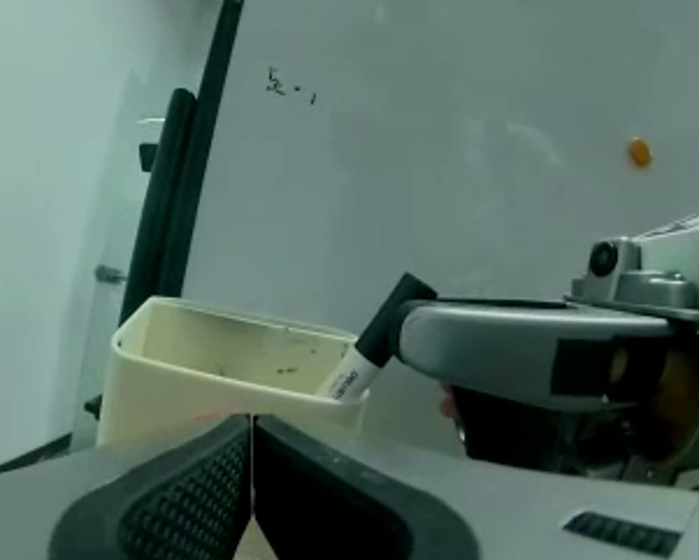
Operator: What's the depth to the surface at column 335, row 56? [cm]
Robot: 28.0 cm
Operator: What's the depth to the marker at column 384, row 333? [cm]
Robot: 15.2 cm
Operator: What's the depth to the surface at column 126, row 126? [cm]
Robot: 161.7 cm
